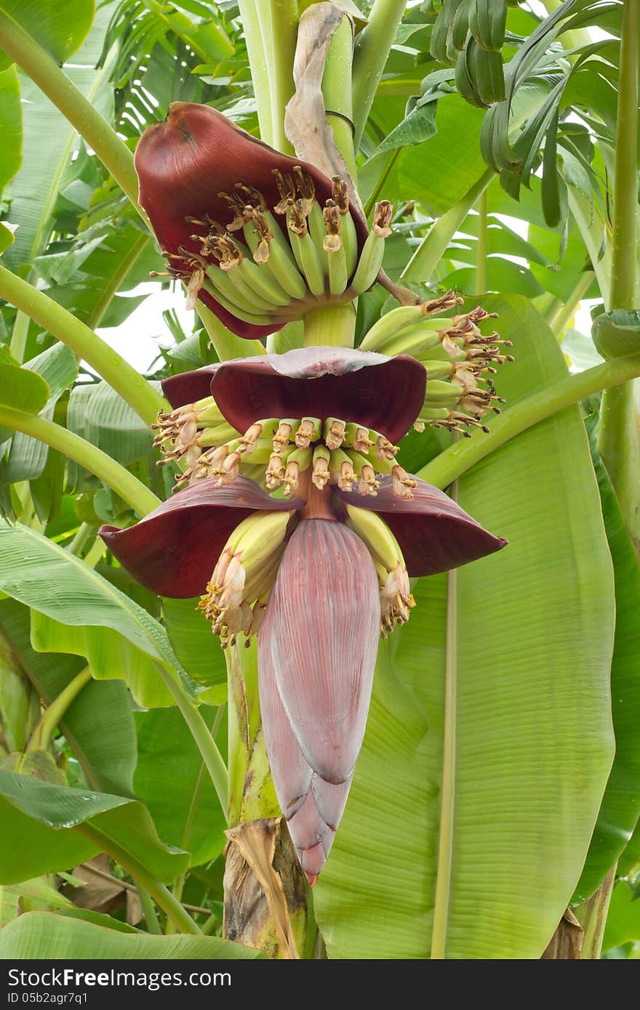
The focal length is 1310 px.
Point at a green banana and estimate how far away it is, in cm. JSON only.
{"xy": [306, 256], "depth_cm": 100.4}
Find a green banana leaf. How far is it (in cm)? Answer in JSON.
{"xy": [486, 710], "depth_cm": 139.0}
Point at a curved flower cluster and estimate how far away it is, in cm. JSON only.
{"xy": [303, 546], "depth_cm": 89.8}
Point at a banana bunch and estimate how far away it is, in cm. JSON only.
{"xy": [278, 452], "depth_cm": 92.2}
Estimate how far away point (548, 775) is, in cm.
134.8
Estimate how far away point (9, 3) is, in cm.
136.2
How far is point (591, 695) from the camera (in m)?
1.356
